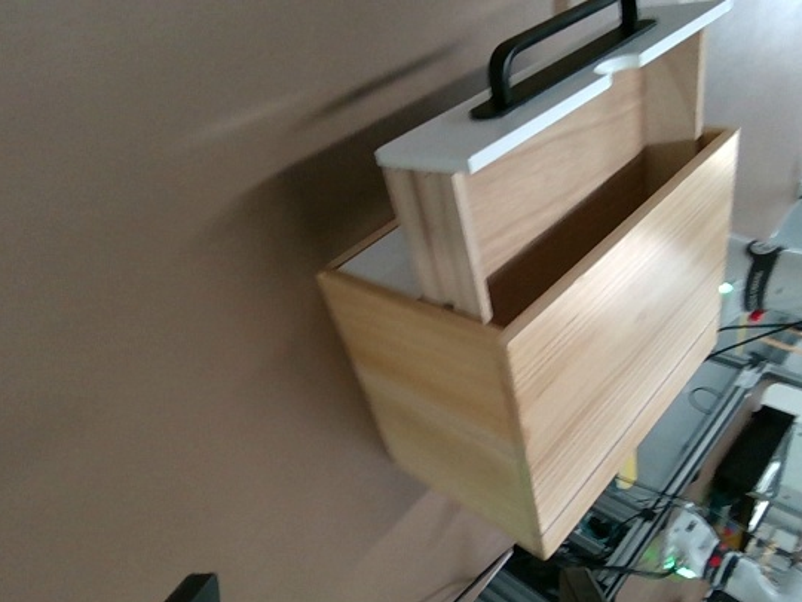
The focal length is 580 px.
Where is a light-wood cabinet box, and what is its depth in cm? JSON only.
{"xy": [532, 315], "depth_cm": 37.3}
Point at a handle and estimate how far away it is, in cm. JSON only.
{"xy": [508, 95], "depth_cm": 34.0}
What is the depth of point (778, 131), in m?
1.197
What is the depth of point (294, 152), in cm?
43.4
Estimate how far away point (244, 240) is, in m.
0.427
